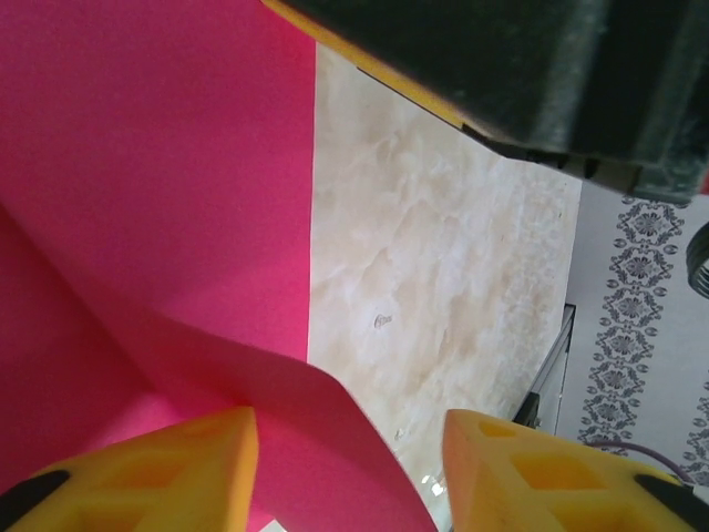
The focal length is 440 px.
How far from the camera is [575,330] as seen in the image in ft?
2.093

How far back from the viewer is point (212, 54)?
0.314ft

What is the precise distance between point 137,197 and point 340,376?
0.100 meters

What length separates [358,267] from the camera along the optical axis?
15.9 centimetres

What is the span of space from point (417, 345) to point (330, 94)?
0.128 metres

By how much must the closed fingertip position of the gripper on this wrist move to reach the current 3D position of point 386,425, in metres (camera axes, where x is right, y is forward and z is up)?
(0.017, 0.107, -0.037)

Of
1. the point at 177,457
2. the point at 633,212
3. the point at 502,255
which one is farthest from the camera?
the point at 633,212

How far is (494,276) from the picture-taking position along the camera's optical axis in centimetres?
29.3

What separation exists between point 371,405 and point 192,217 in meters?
0.121

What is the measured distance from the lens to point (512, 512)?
0.058m

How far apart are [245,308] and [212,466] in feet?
0.171

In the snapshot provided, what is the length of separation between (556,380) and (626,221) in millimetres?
234

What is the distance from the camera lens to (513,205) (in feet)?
0.979

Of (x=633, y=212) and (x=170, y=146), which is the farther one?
(x=633, y=212)

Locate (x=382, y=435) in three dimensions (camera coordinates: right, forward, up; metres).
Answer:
(0.016, 0.200, -0.076)

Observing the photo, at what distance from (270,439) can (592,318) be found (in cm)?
63.8

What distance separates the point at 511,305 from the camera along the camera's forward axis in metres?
0.343

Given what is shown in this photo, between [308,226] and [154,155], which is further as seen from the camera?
[308,226]

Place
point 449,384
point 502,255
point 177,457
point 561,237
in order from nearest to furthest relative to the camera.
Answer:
point 177,457 < point 449,384 < point 502,255 < point 561,237

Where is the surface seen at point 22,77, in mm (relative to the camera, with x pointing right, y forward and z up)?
(-52, 69, 31)

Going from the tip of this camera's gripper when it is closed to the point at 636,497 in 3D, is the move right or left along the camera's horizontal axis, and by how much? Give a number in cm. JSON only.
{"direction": "right", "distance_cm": 3.9}

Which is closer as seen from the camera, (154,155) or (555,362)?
(154,155)

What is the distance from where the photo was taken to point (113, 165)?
0.271 ft

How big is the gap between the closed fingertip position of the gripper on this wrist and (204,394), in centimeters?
3.3

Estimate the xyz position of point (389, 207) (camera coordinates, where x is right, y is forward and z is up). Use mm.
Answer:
(16, 168, 24)

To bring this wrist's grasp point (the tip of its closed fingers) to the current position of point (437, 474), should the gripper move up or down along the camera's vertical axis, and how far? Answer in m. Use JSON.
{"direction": "down", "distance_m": 0.094}

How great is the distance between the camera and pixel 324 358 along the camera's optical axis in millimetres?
152
